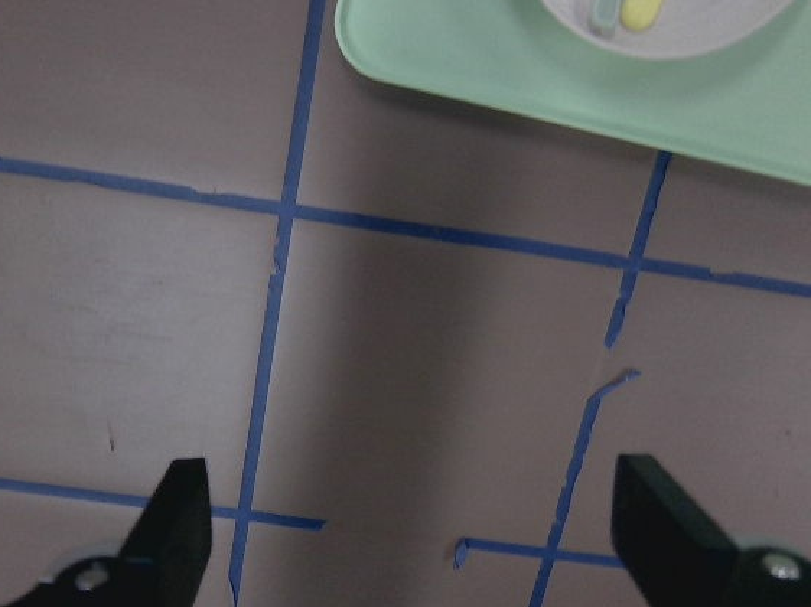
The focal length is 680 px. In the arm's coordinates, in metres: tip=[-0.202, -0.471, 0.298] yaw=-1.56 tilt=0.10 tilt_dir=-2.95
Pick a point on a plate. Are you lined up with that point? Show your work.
Plate: pixel (716, 5)
Where the gripper would land: (379, 230)
Error right in the image ≈ 0.201 m
Error up in the image ≈ 0.133 m
Image right, in the arm's axes = (cos(yaw), sin(yaw)) = (cos(-1.56), sin(-1.56)) = (0.011, -1.000)
Image up, in the arm's axes = (-sin(yaw), cos(yaw)) = (1.000, 0.011)
Move = error right × image right + error up × image up = 0.201 × (0.011, -1.000) + 0.133 × (1.000, 0.011) = (0.135, -0.200) m
Goal = tip + move = (-0.202, -0.471) + (0.135, -0.200) = (-0.067, -0.671) m
Distance to move = √(0.135² + (-0.200)²) = 0.241 m
Lined up (within 0.02 m)? 0.241 ≥ 0.02, so no
